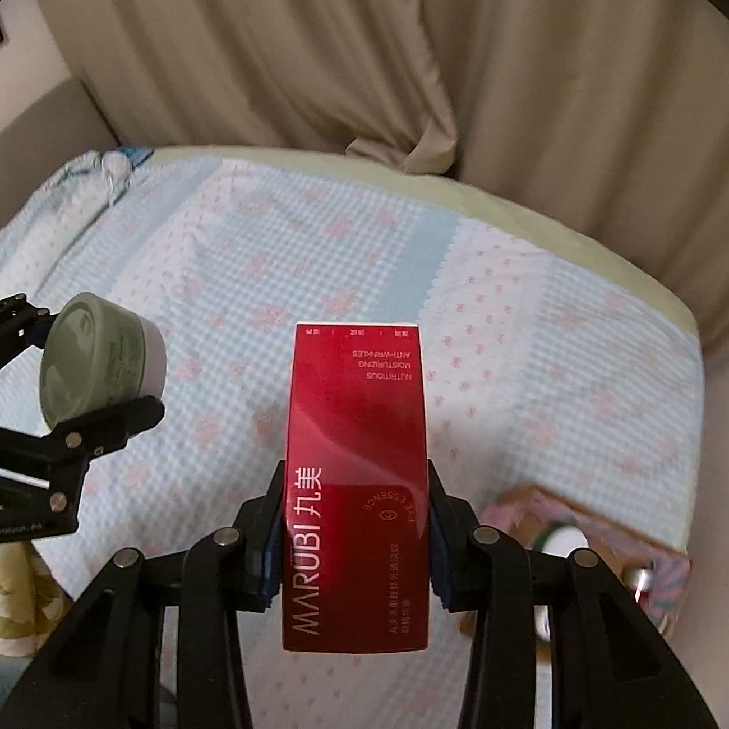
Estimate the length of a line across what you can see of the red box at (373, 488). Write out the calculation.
Physical span ≈ 3.5 cm
Edges: (285, 488), (427, 488)
Span in pixels = 427 − 285 = 142 px
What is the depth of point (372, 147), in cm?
63.1
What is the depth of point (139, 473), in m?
0.407
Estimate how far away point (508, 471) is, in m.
0.379
